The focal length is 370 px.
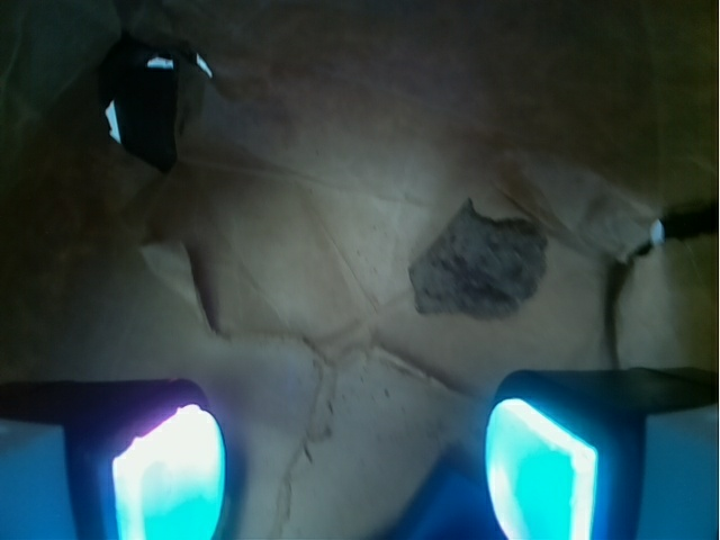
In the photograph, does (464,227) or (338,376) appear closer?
(464,227)

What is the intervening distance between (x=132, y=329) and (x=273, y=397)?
0.169 feet

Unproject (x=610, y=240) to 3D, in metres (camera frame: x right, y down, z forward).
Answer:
(0.087, -0.011, 0.115)

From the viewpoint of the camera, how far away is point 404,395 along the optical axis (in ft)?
0.40

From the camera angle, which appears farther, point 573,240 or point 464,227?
point 573,240

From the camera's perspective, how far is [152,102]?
11.1 cm

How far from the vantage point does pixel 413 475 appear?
11.7cm

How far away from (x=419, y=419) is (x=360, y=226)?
68 millimetres

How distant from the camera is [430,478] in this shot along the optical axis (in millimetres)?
115

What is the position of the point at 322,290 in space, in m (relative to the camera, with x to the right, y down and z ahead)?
(-0.007, 0.005, 0.125)

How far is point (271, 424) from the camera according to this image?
119mm

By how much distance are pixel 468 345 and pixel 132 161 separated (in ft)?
0.42

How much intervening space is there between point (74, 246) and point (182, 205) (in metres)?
0.04

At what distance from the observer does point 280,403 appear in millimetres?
121

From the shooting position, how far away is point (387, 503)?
11.5cm

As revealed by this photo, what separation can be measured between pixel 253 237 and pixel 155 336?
0.05 metres

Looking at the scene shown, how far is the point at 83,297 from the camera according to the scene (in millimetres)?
112

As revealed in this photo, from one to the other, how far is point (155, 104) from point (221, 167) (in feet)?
0.09

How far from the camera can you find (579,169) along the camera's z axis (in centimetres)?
11.0

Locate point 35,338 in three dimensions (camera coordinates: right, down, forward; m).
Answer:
(-0.091, 0.019, 0.103)
